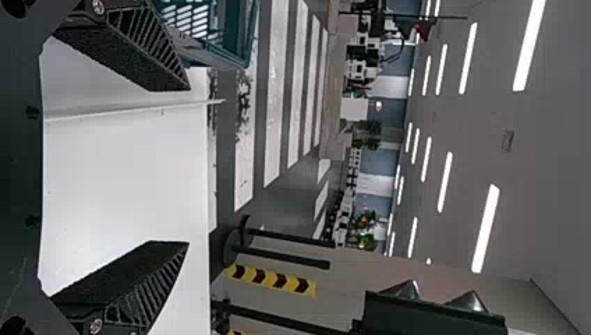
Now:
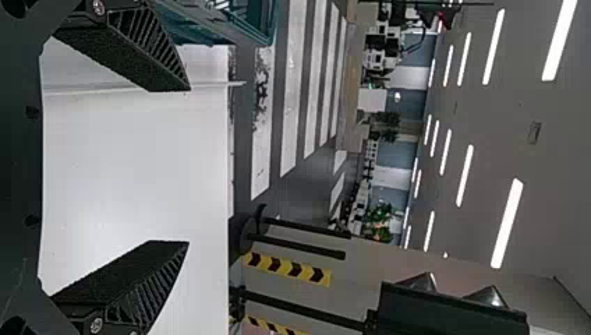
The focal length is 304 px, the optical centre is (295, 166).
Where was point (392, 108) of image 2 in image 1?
[374, 116]
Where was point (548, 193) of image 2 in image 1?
[522, 198]
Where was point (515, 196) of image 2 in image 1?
[492, 201]
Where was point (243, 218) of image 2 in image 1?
[226, 229]
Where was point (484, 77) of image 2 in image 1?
[460, 87]
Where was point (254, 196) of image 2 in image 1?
[237, 207]
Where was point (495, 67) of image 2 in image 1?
[470, 78]
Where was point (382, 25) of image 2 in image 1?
[362, 36]
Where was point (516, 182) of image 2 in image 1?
[493, 188]
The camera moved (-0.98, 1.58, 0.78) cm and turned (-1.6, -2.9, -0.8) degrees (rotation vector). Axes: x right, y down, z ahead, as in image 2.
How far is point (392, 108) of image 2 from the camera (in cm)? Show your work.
Same point in image 1: (374, 116)
Lens distortion: small
With the camera's turn undone = (374, 116) rotated by (1.6, 2.9, 0.8) degrees = (392, 108)
Shift in x = 392 − 392 = 0 px, too small to triangulate
Depth ≈ 1243.6 cm
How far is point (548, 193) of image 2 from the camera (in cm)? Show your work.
Same point in image 1: (522, 198)
Lens distortion: small
With the camera's turn undone = (522, 198) rotated by (1.6, 2.9, 0.8) degrees = (546, 194)
Shift in x = 546 − 548 = -2 px, too small to triangulate
Depth ≈ 297.6 cm
